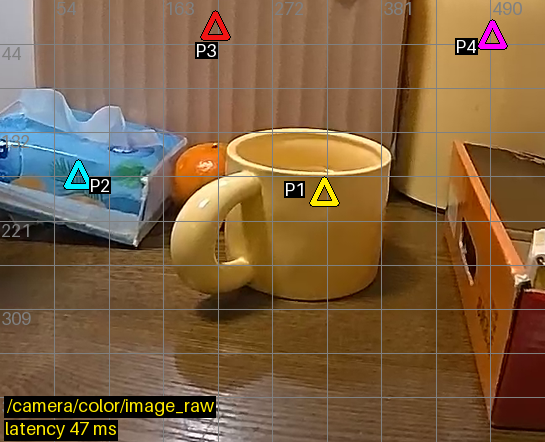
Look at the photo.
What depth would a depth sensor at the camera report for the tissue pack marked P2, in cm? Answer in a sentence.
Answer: The tissue pack marked P2 sits 40 centimeters from the camera.
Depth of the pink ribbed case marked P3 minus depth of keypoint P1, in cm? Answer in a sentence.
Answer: The additional distance from the camera to the pink ribbed case marked P3, beyond keypoint P1, is 14 centimeters.
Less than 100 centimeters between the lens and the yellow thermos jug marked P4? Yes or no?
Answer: Yes
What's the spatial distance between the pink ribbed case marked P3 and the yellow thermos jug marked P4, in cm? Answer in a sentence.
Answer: In the real scene, the pink ribbed case marked P3 and the yellow thermos jug marked P4 are separated by 21 centimeters, point to point.
